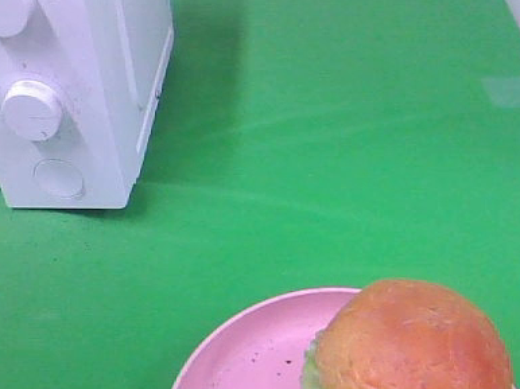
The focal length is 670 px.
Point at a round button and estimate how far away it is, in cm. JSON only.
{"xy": [33, 109], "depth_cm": 44.4}
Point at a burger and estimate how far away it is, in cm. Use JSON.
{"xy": [407, 377], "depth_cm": 31.7}
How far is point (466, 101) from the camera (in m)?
0.659
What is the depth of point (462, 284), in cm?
49.3
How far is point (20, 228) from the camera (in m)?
0.530
